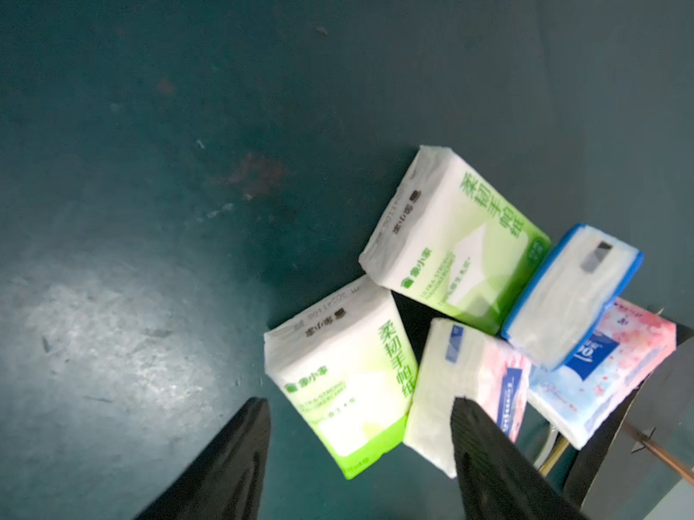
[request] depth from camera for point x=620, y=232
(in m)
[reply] approx. 0.184 m
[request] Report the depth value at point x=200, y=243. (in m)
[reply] approx. 0.108 m
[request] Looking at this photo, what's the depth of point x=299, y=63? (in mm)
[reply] approx. 99 mm
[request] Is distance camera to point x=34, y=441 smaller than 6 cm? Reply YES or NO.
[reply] NO
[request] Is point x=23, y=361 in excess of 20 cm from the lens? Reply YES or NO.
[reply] NO
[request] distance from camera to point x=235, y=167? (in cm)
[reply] approx. 10.3 cm
